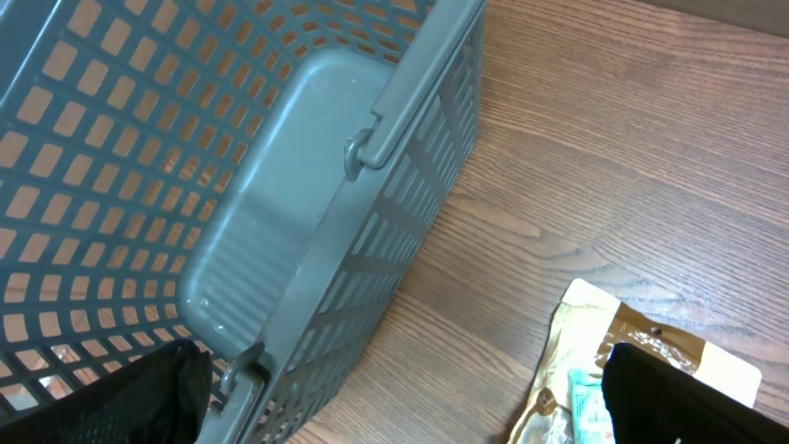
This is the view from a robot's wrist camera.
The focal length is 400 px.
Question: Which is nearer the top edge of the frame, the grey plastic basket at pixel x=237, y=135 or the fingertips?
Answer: the grey plastic basket at pixel x=237, y=135

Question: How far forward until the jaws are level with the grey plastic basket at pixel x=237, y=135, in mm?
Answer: 364

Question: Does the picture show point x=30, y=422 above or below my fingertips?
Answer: below

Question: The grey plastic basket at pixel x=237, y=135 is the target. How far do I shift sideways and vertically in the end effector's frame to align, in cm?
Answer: left: 17.4 and down: 3.4

